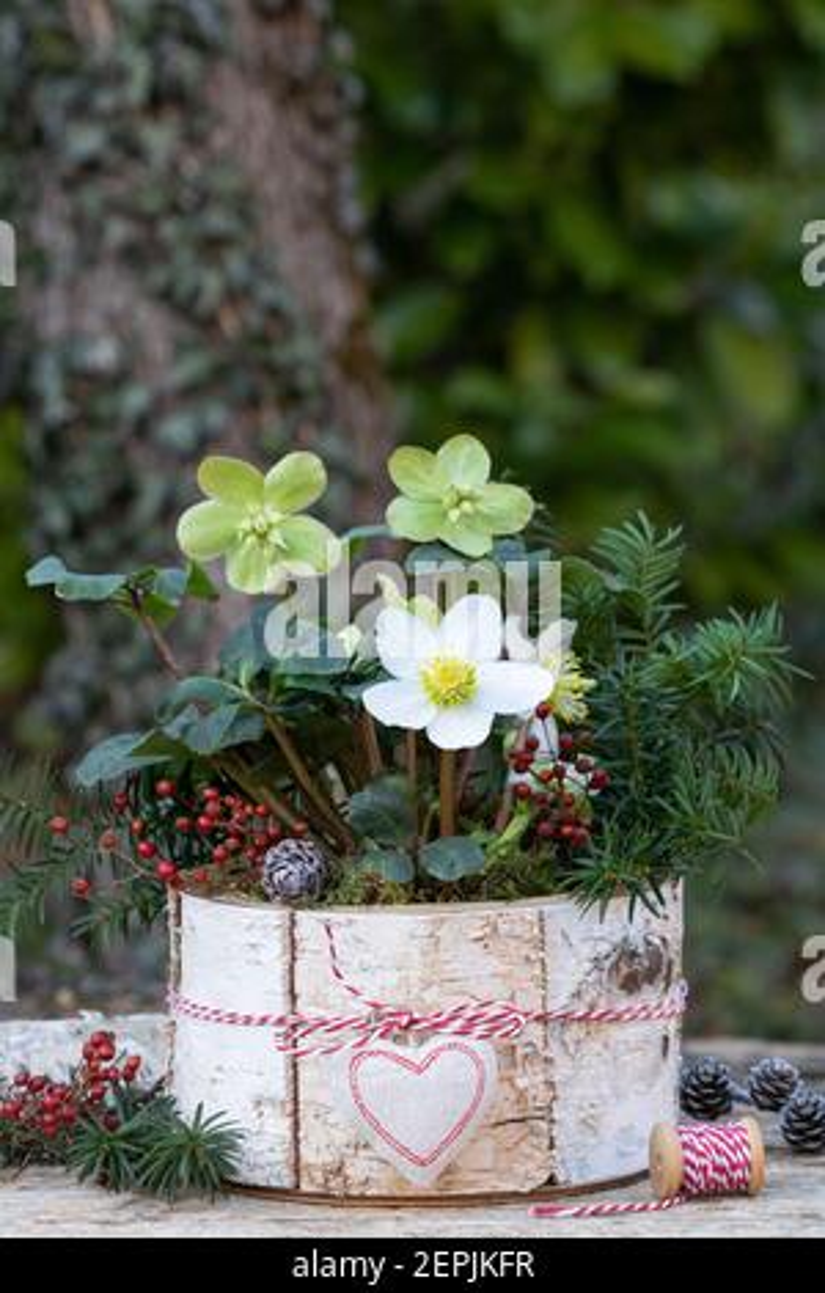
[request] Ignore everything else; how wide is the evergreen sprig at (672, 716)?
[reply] About 0.07 m, judging by the image.
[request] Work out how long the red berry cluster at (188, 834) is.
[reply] Around 0.10 m, longest side.
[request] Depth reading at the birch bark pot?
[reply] The camera is 1.31 m from the birch bark pot.
